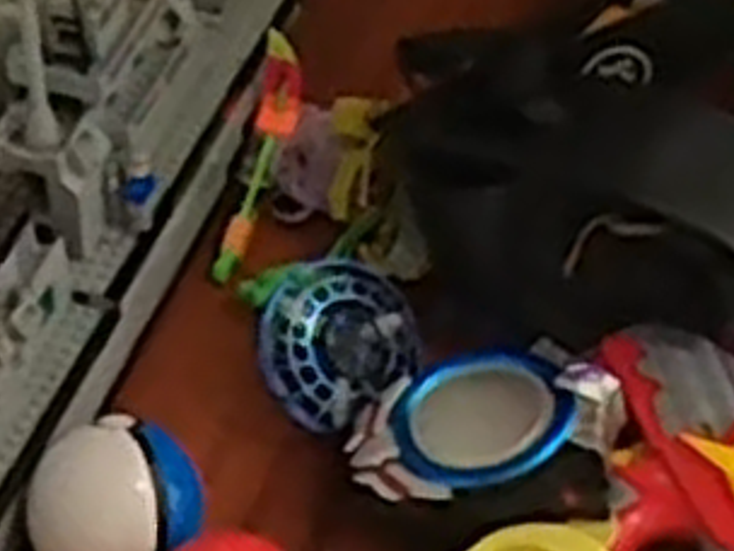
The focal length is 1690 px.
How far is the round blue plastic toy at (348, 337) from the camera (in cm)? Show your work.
Edges: (333, 259), (333, 435)
Physical size: about 8.4 cm
Size in pixels = 435 - 259 = 176 px
Depth = focal length * physical size / size in pixels = 1690 * 8.4 / 176 = 80.7 cm
